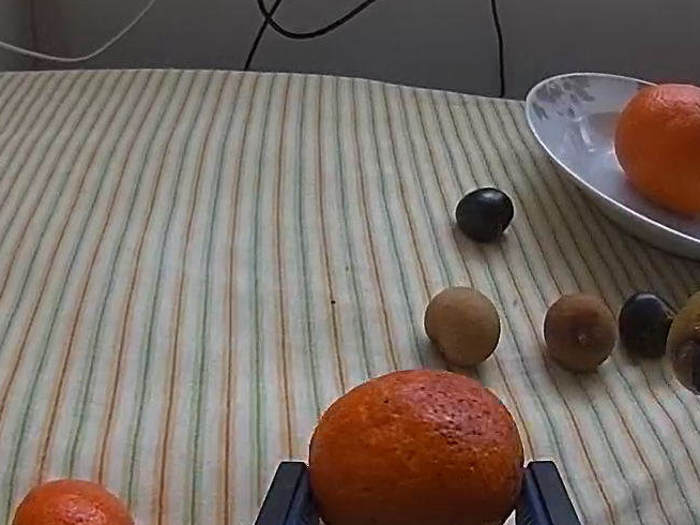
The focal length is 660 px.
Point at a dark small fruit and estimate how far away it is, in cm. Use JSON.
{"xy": [647, 316], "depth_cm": 23.7}
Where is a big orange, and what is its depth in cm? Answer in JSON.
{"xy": [415, 456], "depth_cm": 10.6}
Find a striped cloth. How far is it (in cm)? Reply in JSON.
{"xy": [130, 282], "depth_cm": 22.6}
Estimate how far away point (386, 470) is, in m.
0.11
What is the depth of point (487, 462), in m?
0.11
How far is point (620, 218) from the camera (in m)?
0.27
